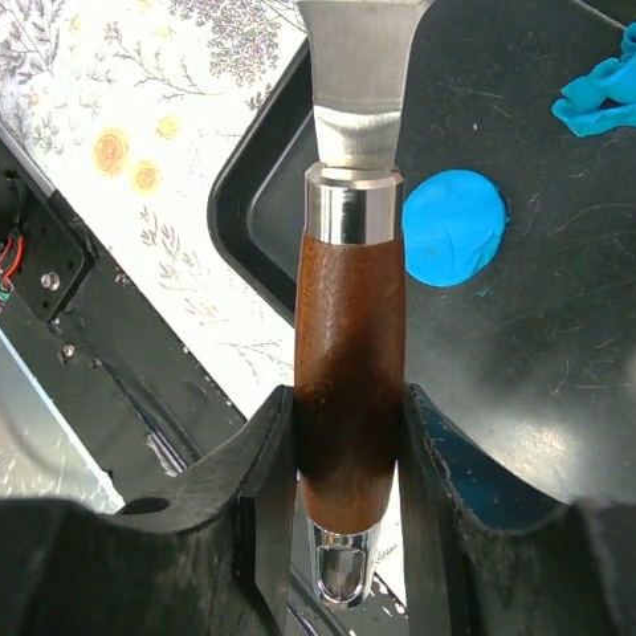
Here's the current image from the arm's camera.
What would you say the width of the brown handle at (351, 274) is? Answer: 0.023 m
